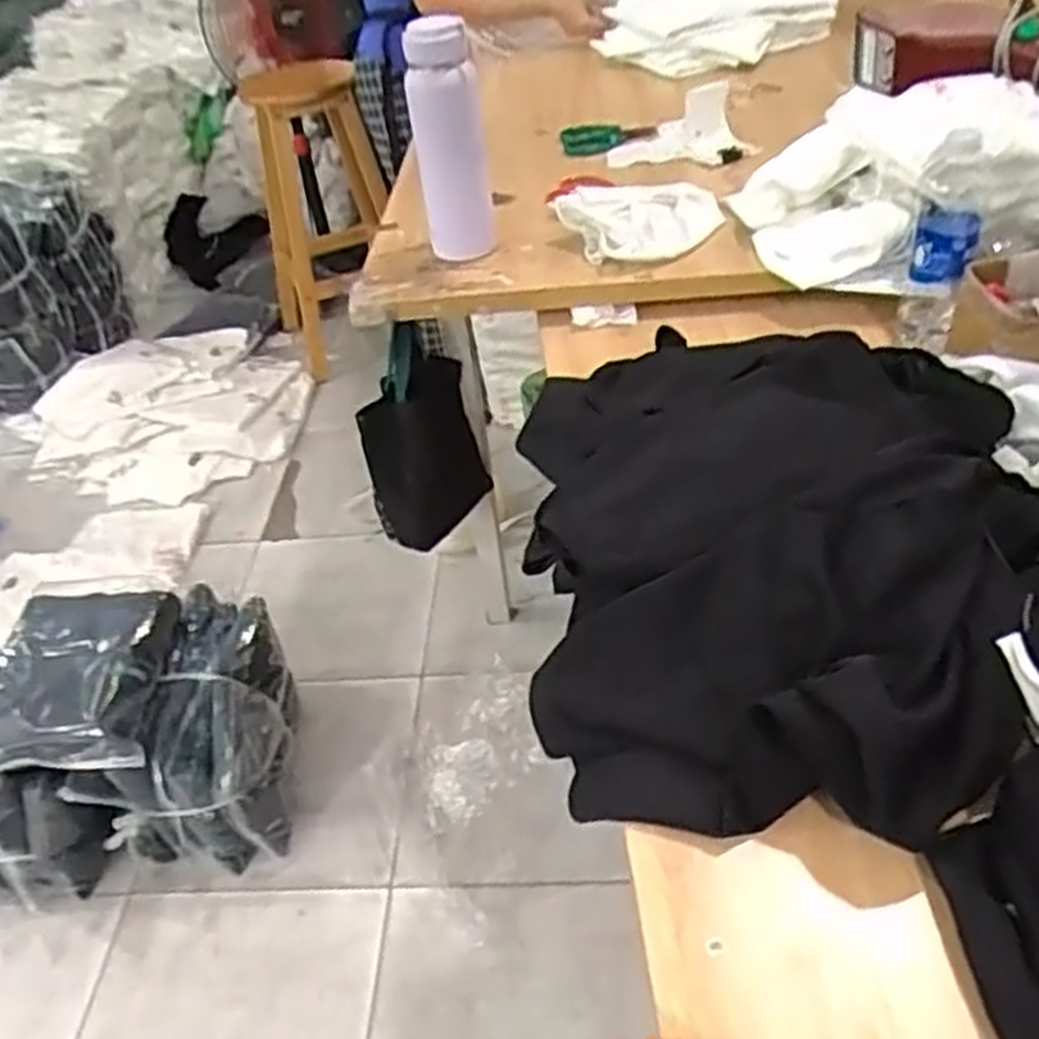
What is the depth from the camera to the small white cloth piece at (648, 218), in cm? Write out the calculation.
Opposite edges: (561, 224), (725, 218)
True span across the view ≈ 20.8 cm
Span in pixels = √((725 - 561)² + (224 - 218)²) = 164 px
Focal length ≈ 960 px
Depth = focal length · true span / span in pixels = 960 · 20.8 / 164 = 121.8 cm
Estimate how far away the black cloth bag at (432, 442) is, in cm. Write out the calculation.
Opposite edges: (415, 363), (460, 524)
True span across the view ≈ 24.9 cm
Span in pixels = √((460 - 415)² + (524 - 363)²) = 167 px
Depth = focal length · true span / span in pixels = 960 · 24.9 / 167 = 143.1 cm
